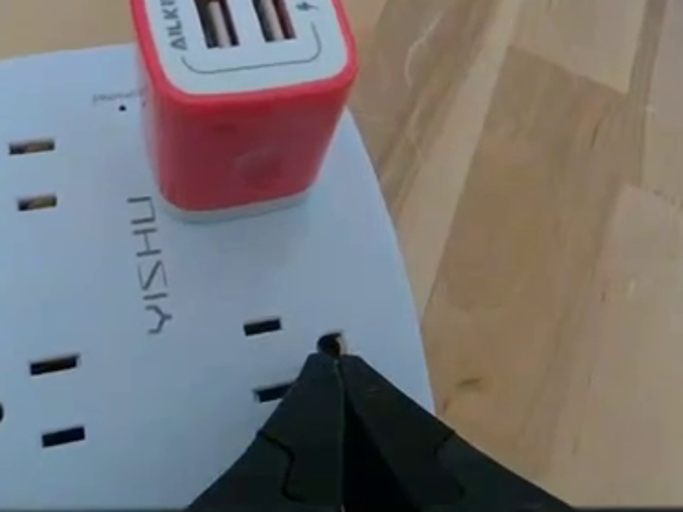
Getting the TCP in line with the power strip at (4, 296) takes 62 millimeters to the left and 15 millimeters up.
